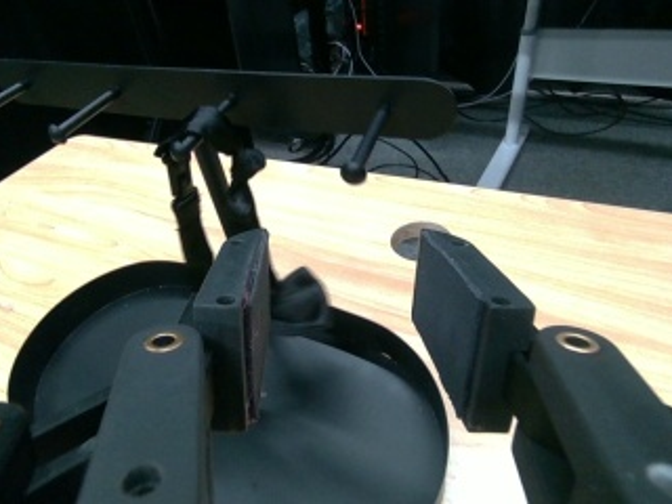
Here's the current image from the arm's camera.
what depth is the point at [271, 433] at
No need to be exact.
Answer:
269 mm
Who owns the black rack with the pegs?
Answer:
Can't tell from the photo.
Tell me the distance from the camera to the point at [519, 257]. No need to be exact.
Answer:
354 mm
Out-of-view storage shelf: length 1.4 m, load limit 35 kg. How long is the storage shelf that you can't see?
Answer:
The storage shelf is 1.4 m long.
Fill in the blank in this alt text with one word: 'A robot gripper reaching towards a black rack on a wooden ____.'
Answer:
Table
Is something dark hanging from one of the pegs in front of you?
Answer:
Yes, a dark strap-like item is hanging from a peg.
